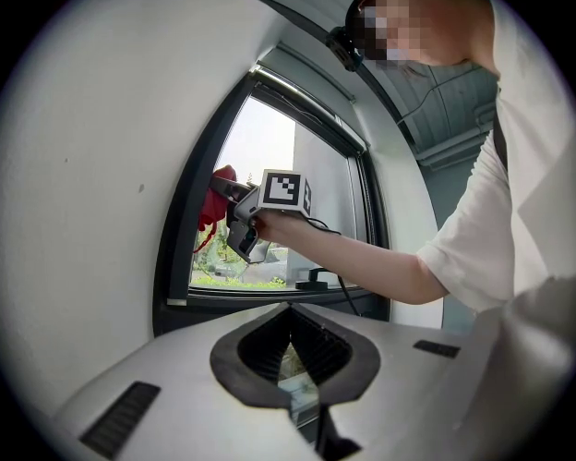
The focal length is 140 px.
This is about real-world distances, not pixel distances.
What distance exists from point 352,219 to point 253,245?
63.6cm

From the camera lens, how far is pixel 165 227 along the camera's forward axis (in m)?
0.166

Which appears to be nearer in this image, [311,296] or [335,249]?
[335,249]

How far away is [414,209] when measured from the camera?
0.484m

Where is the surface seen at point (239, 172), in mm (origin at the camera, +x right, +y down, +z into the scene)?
(-146, -177, 393)

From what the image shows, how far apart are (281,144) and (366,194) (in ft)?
1.544

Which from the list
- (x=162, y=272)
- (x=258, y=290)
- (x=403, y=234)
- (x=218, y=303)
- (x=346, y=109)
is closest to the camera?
(x=162, y=272)

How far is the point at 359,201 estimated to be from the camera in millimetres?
661

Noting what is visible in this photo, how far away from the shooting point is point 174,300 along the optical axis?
0.558 feet

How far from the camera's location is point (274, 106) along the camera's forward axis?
20.53 inches

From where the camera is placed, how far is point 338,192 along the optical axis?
2.303ft

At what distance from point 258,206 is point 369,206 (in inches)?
24.14

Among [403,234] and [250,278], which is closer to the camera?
[250,278]

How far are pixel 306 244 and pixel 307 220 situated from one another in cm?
3.7

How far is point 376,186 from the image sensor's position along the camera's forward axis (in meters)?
0.634

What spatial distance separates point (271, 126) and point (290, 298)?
630 mm

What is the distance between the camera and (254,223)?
0.225 meters

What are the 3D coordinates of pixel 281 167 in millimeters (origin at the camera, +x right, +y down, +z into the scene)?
(-26, -235, 494)

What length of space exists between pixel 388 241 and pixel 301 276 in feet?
1.434

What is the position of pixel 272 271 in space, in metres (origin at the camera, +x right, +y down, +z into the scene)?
(-0.045, 0.120, 0.400)

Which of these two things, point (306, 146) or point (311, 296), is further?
point (306, 146)

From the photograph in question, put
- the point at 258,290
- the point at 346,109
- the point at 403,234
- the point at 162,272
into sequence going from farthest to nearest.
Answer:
1. the point at 346,109
2. the point at 403,234
3. the point at 258,290
4. the point at 162,272

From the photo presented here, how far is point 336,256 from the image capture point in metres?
0.200
